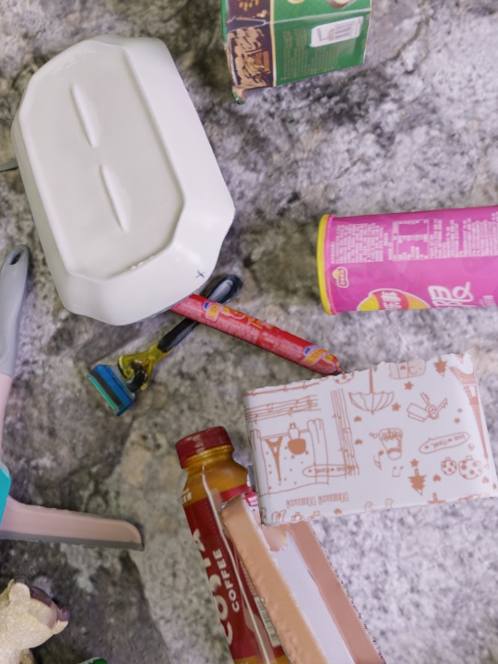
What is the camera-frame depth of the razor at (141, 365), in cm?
66.1
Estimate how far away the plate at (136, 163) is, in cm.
67.0
